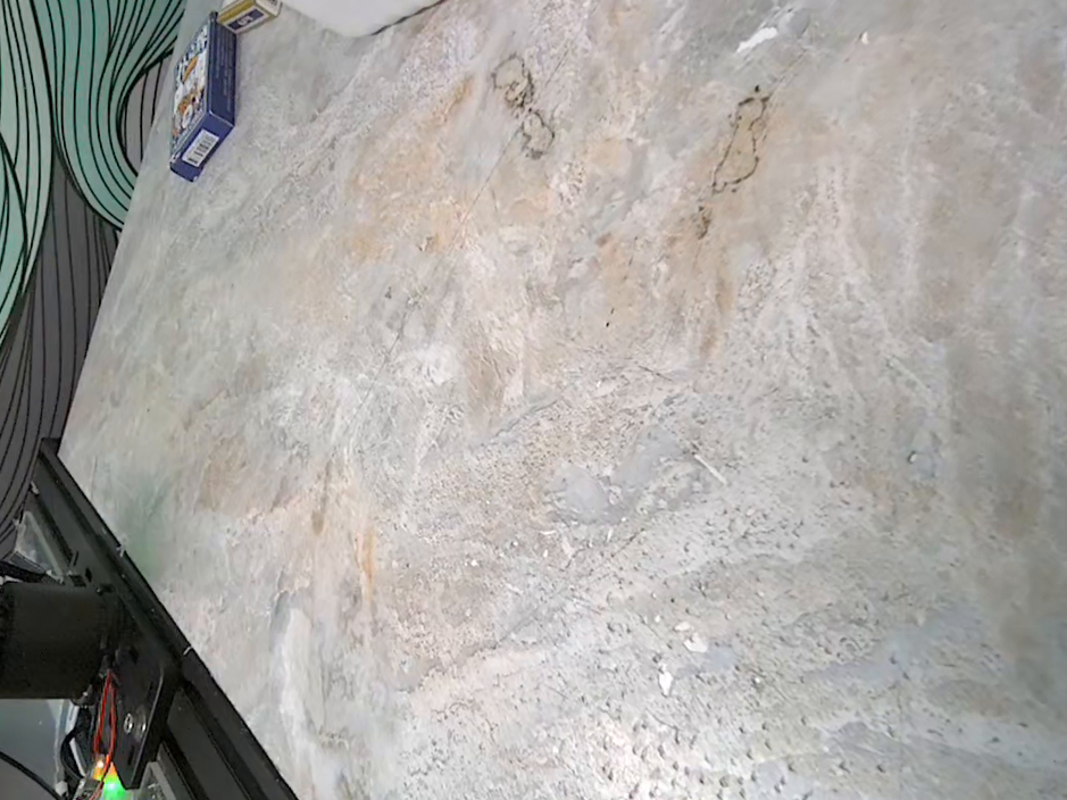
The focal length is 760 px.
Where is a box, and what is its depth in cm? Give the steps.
Location: (206, 85)
Edges: (201, 168), (209, 19)
Apparent span = √((209 - 201)² + (168 - 19)²) = 149 px
True span ≈ 9.7 cm
Depth = focal length · true span / apparent span = 760 · 9.7 / 149 = 49.5 cm
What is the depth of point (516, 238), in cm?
26.7
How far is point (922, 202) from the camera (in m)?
0.17
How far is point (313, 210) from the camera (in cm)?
37.9
